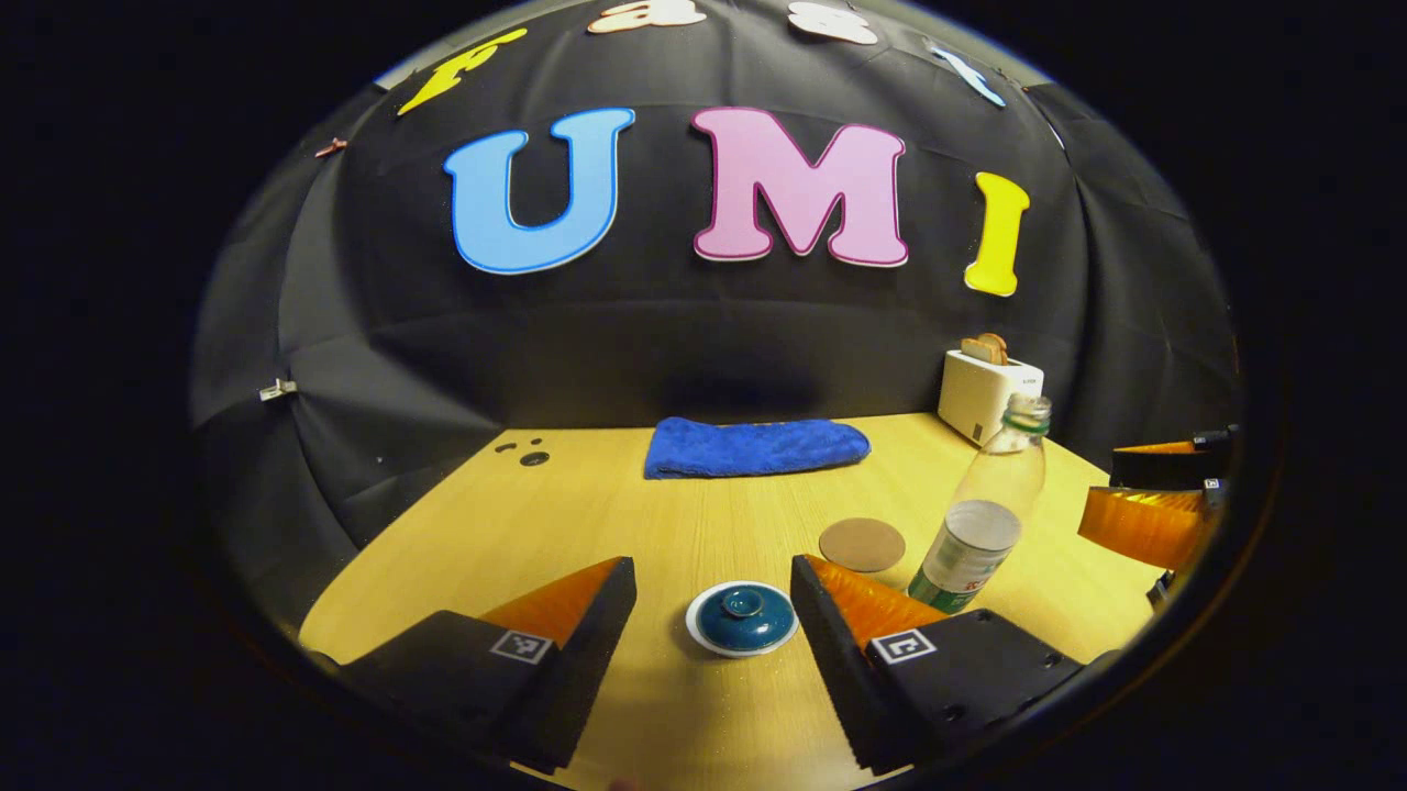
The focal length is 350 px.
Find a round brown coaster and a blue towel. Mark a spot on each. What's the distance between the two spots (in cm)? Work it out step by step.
Round brown coaster: at (862, 542), depth ~ 32.8 cm
Blue towel: at (696, 448), depth ~ 56.5 cm
Offset in the image plane ~ 20.7 cm
Depth offset = 56.5 - 32.8 = 23.7 cm
Straight-line distance = sqrt(offset in the image plane**2 + depth offset**2) = sqrt(20.7**2 + 23.7**2) = 31.5 cm
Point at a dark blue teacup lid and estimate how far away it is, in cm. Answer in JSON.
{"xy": [740, 616], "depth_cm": 19.1}
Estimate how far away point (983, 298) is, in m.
0.516
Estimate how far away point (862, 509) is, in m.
0.392
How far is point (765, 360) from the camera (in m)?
0.597
